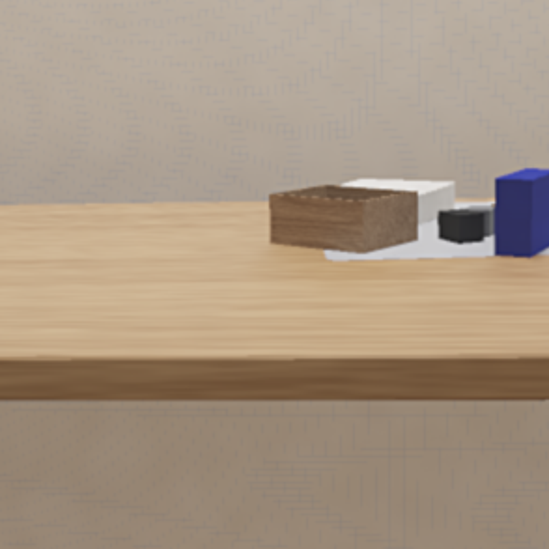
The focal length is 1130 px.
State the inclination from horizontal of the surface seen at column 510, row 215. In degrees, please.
around 90°
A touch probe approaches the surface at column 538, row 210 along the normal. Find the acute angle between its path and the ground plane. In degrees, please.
around 0°
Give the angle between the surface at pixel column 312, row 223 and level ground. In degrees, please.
around 90°
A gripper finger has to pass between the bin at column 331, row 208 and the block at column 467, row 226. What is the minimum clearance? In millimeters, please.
around 21mm
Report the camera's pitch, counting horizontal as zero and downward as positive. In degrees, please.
around 11°
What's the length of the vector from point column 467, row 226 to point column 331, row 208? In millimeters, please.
around 135mm
